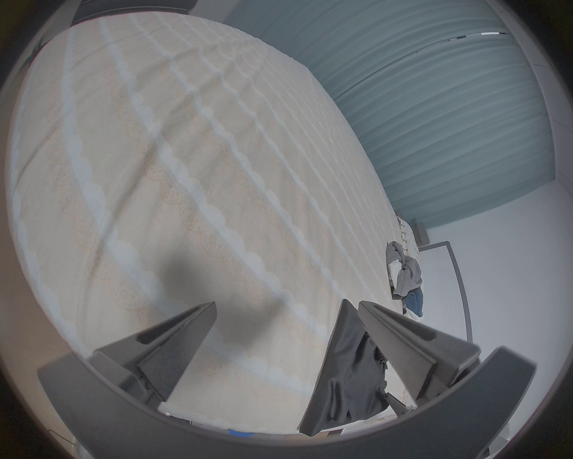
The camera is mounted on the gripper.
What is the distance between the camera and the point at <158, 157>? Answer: 10.3cm
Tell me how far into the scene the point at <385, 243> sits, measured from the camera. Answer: 58.7cm
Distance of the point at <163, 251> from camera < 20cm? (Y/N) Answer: Y
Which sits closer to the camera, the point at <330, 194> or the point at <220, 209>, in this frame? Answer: The point at <220, 209>
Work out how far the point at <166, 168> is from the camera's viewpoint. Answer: 10.8cm
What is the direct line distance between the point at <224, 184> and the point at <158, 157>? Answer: 6.8cm
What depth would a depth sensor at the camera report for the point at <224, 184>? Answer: 14.6cm
